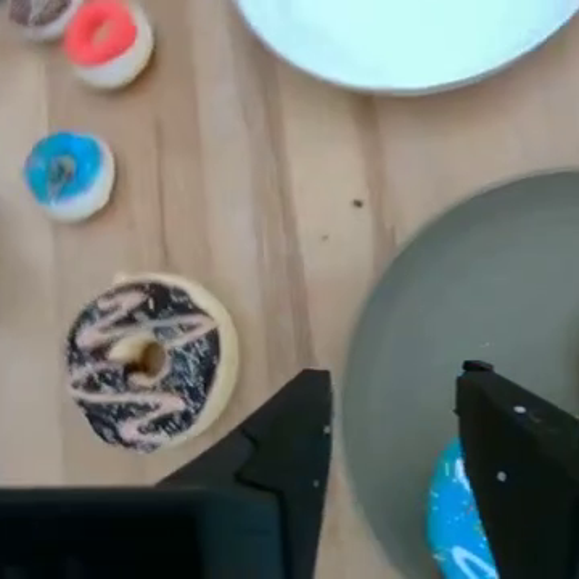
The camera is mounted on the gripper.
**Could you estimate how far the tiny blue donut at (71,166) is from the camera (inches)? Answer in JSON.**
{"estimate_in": 11}

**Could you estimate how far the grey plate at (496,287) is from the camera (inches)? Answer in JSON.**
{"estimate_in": 9}

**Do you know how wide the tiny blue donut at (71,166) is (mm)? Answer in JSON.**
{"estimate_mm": 47}

